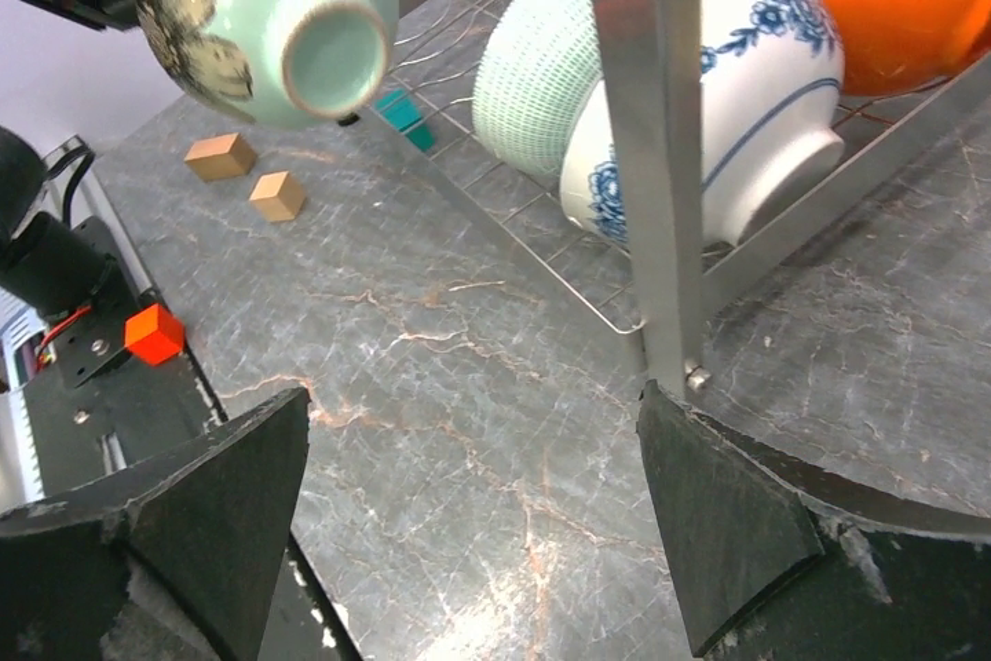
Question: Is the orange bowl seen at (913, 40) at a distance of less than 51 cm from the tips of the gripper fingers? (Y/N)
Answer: Y

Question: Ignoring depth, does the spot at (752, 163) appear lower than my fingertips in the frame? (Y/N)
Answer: N

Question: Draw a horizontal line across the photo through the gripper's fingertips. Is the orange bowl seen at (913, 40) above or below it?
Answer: above

